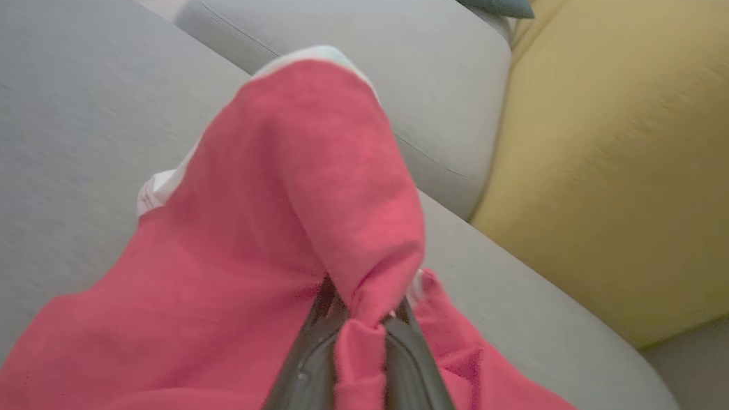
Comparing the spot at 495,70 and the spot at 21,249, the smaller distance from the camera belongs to the spot at 21,249.
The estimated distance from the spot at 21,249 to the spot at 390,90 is 47.8 centimetres.
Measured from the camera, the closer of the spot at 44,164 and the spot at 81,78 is the spot at 44,164.
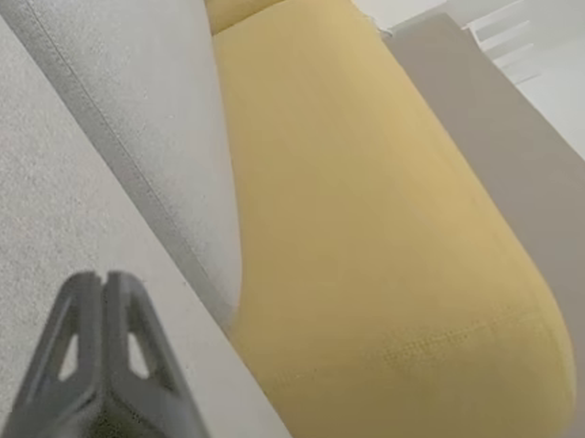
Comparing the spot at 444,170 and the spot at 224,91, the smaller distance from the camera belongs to the spot at 444,170.
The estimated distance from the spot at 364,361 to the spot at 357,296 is 8.5 centimetres.
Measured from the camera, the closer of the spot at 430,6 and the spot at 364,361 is the spot at 364,361.
